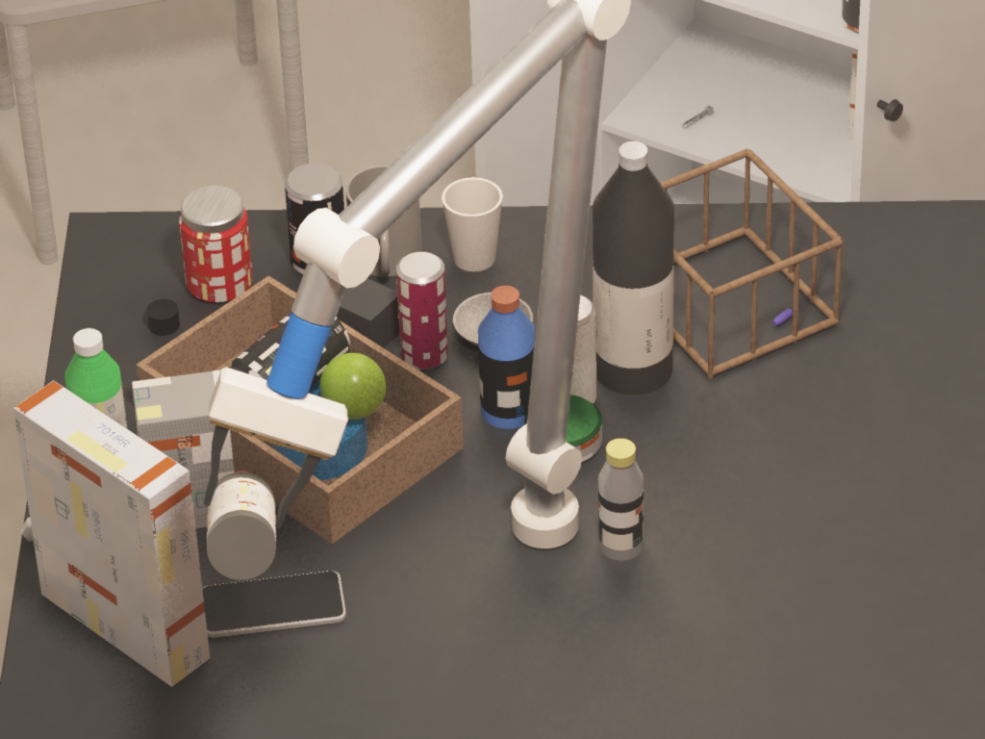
Operator: How far is it from the bottle at 241,526 over to the phone at 273,603 (feet)?
Robot: 1.5
Operator: What is the depth value of the cube at 371,312 (feet)?
Robot: 13.5
Operator: What distance separates point 109,203 from the camera (feet)?
Robot: 18.0
Operator: Going by depth from the camera, is the bottle at 241,526 the nearer one relative to point 400,322?
Robot: Yes.
